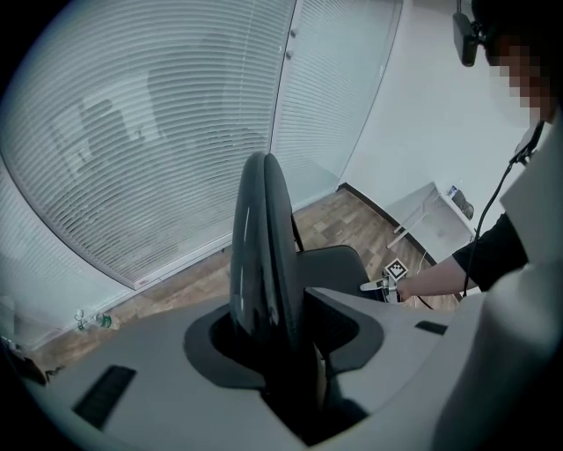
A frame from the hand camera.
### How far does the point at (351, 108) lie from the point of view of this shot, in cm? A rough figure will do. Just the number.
79

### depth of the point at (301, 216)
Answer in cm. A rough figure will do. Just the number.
131

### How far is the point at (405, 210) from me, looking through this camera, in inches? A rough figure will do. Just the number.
54

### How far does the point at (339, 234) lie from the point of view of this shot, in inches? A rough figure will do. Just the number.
50

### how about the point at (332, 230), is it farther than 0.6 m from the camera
yes

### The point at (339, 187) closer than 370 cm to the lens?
yes

